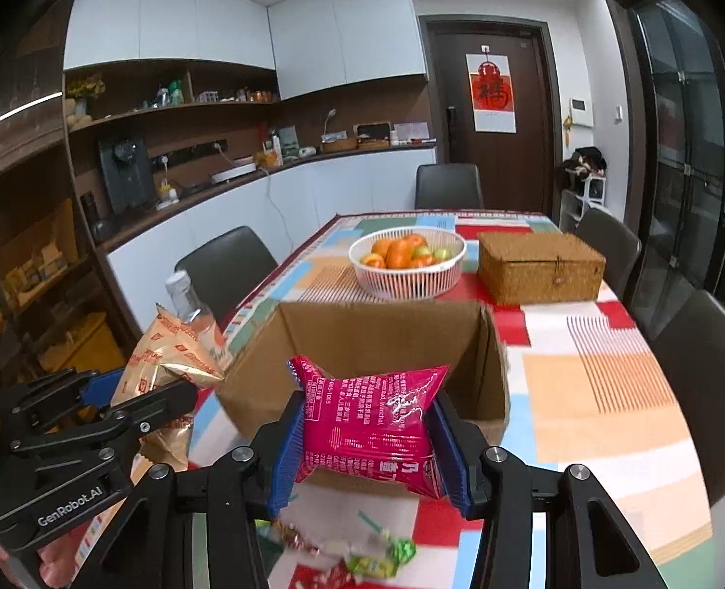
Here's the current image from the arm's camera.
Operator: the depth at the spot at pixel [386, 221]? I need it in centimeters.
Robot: Around 108.4 cm
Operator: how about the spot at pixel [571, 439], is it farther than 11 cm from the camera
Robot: Yep
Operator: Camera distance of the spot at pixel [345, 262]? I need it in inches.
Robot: Around 31.2 in
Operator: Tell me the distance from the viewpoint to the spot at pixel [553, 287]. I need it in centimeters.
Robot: Around 48.2 cm
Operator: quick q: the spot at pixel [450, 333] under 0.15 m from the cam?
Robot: Nope
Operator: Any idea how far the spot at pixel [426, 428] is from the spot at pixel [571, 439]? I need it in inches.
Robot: Around 12.2 in
